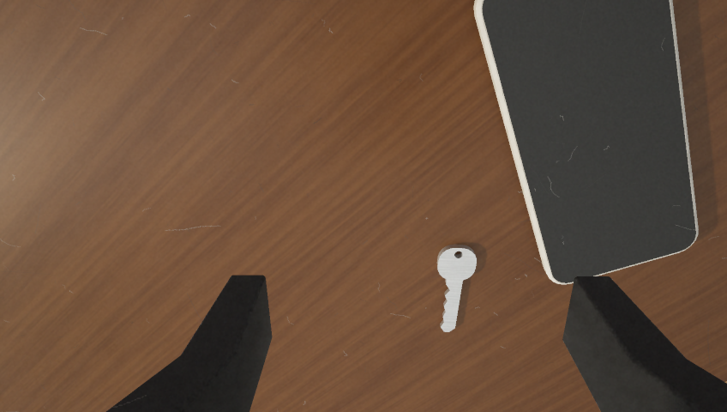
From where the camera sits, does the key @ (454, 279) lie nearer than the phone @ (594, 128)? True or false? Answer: false
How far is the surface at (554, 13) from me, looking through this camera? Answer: 183 millimetres
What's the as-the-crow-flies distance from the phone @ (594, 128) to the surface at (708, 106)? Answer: 51 millimetres
